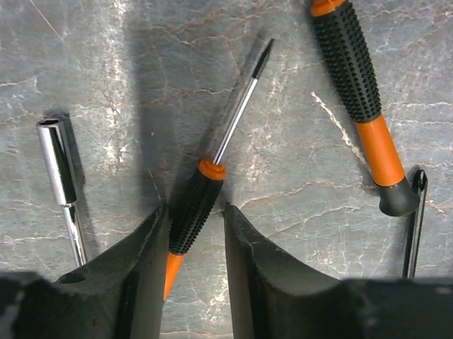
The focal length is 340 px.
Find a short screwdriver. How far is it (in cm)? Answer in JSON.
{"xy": [206, 183], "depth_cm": 13.5}
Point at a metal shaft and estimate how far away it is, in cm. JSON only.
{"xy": [51, 130], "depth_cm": 12.0}
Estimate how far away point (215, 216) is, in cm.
15.4
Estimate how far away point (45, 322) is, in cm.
3.5
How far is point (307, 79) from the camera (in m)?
0.122
